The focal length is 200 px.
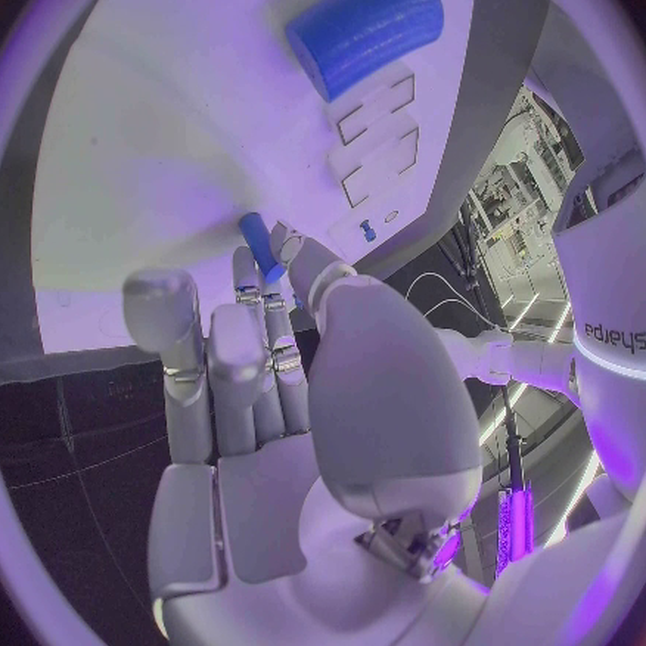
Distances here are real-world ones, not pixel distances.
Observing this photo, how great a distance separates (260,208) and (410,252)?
0.56m

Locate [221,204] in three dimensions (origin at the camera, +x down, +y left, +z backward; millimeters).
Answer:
(-62, 66, -110)

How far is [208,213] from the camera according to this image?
0.11 metres

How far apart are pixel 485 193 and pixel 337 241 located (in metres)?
4.07

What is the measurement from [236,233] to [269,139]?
0.228 feet

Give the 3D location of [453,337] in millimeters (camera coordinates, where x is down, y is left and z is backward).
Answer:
(25, -274, -365)

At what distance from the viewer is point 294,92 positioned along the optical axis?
7.2cm

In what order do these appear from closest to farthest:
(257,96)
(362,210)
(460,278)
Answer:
1. (257,96)
2. (362,210)
3. (460,278)

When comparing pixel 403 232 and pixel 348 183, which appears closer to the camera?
pixel 348 183

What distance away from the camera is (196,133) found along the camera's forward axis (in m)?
0.07

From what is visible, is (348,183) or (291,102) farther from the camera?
(348,183)

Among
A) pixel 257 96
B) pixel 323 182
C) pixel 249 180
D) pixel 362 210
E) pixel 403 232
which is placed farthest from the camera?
pixel 403 232

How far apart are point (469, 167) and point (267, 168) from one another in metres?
0.33

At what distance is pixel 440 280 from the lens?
2.294 ft

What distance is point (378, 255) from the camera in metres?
0.42

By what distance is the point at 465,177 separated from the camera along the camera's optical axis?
264 millimetres

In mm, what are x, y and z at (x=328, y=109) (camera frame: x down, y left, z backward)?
(-98, -3, -88)

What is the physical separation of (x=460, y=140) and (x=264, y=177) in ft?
0.77

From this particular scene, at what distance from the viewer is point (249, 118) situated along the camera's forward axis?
7.4 centimetres

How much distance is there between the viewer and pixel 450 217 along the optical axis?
453mm

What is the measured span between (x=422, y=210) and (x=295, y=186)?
267 mm

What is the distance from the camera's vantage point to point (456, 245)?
27.69 inches

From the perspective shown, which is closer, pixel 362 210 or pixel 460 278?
pixel 362 210
